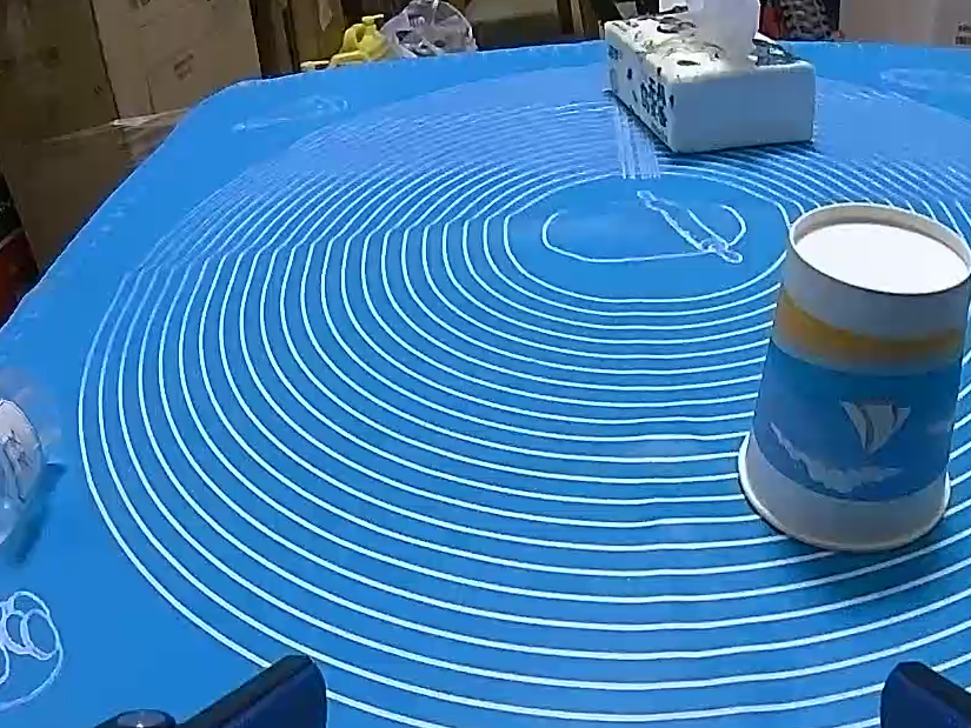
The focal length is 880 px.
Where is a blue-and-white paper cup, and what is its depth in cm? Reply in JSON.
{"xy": [852, 426], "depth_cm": 23.5}
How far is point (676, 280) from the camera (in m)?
0.378
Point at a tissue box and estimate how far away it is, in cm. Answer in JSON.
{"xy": [696, 97], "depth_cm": 45.8}
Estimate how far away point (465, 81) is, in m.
0.610
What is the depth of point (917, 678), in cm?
13.1
